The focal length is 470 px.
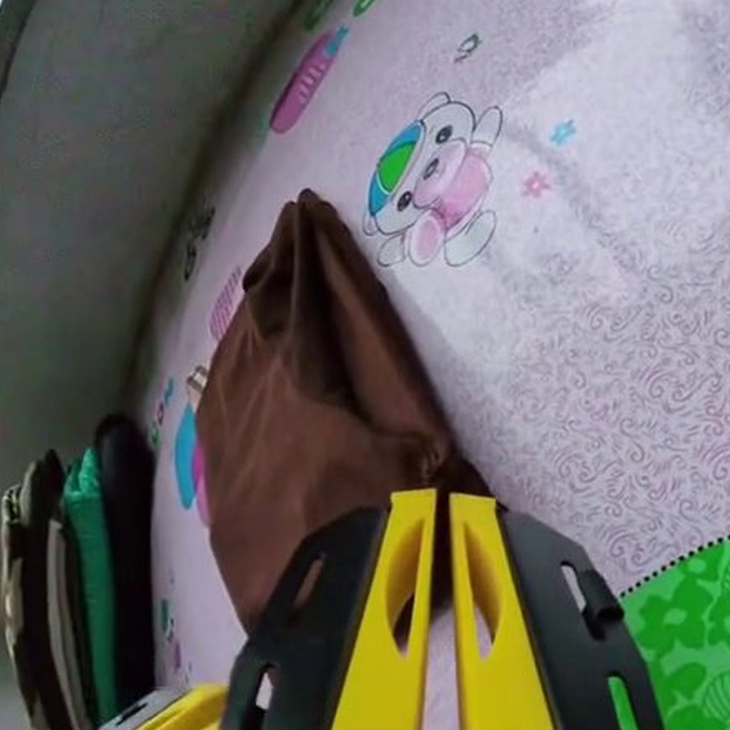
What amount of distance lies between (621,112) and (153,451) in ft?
3.013

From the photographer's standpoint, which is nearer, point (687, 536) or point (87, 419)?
point (687, 536)

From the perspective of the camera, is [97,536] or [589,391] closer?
[589,391]

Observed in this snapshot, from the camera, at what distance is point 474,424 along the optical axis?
257mm

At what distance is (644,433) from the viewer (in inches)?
7.01

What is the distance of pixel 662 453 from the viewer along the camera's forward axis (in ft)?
0.554

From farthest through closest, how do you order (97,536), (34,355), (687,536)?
1. (34,355)
2. (97,536)
3. (687,536)

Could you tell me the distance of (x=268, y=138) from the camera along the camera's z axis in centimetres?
67.7

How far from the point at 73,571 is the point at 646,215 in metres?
0.987

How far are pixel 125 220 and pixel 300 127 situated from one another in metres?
0.612

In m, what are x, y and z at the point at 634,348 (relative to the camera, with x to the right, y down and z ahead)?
(0.120, -0.013, 0.191)

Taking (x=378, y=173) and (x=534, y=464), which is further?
(x=378, y=173)

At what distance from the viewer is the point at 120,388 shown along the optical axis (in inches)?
47.85

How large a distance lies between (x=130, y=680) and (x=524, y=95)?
42.88 inches

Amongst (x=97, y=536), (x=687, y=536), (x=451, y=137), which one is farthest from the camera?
(x=97, y=536)

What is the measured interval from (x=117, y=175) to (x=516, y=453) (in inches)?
41.55

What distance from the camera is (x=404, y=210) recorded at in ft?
1.160

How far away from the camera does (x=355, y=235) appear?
0.404 m

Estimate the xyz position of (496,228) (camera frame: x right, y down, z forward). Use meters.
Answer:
(0.076, -0.085, 0.277)

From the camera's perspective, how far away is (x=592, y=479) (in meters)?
0.192

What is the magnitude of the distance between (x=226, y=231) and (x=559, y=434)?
0.644m

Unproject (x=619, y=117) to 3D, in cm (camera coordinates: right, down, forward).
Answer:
(13.0, -14.5, 22.1)

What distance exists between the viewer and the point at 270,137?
67.2cm
